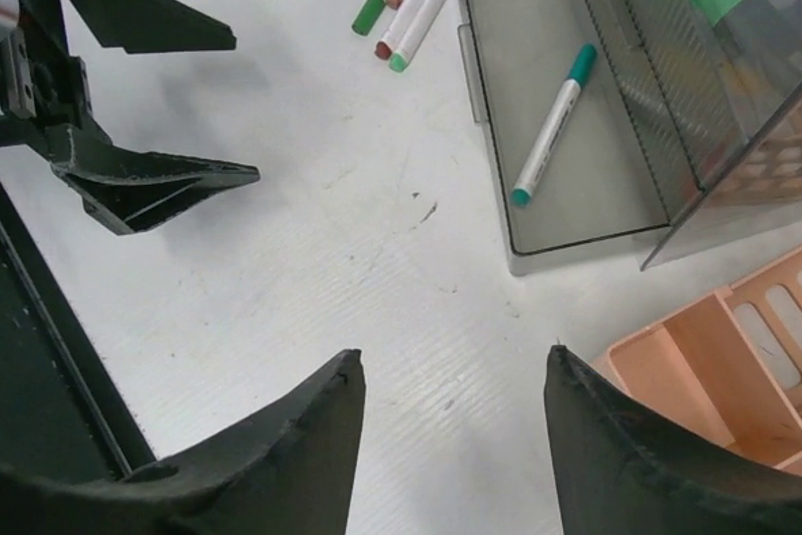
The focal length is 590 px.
Q1. Operator check: the single teal-capped marker left or right of TCP? Reply in plain English.
A1. Right.

Q2. Compute the distance along the gripper's forward axis from the finger tips to the single teal-capped marker. I need it in mm. Reply in plain English.
A2. Still 248 millimeters.

